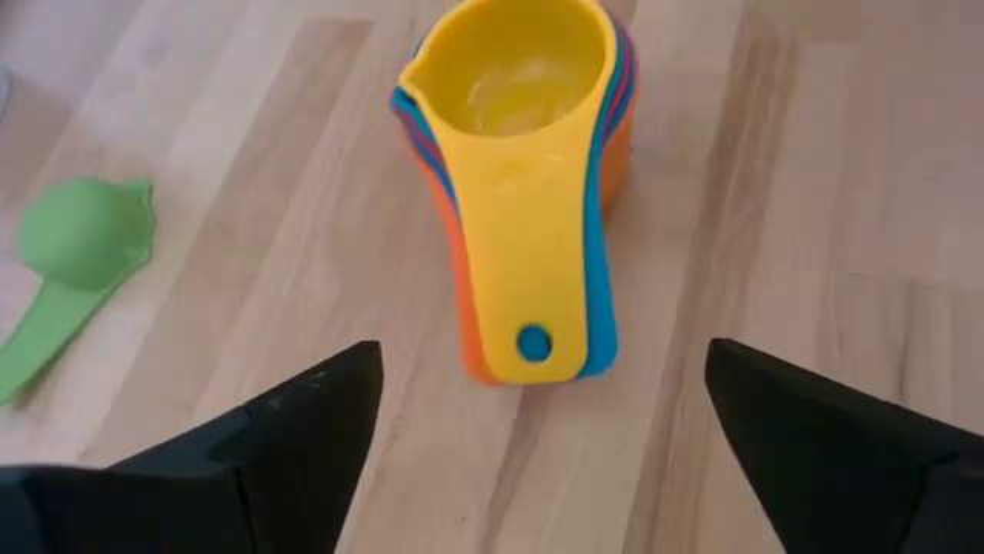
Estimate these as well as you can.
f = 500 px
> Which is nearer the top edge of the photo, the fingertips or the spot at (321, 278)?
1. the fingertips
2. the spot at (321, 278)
2.
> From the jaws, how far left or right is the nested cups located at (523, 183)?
0.002 m left.
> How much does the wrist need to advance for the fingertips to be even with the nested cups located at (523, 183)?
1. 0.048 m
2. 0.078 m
1.
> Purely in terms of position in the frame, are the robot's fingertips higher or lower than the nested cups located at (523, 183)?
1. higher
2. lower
2.
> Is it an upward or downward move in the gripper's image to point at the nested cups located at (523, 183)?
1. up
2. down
1.
